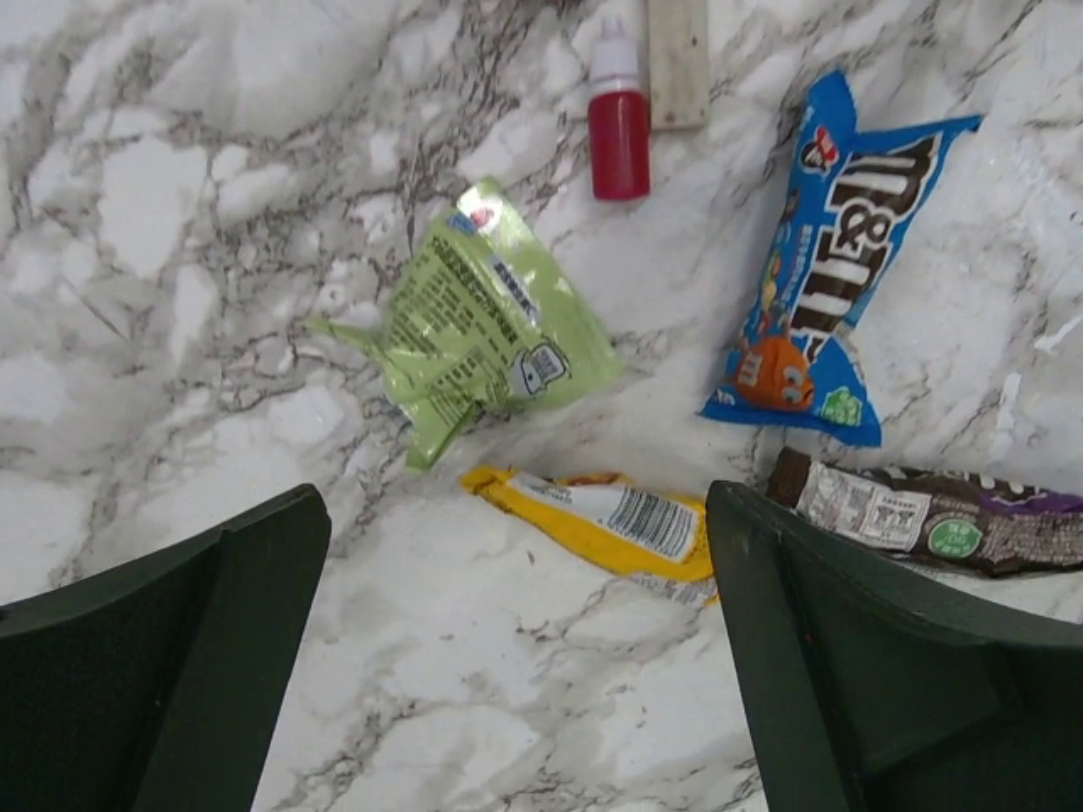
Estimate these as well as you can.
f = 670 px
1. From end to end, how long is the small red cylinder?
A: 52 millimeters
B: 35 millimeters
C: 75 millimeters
B
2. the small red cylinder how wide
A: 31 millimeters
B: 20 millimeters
B
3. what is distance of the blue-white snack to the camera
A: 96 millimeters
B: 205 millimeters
B
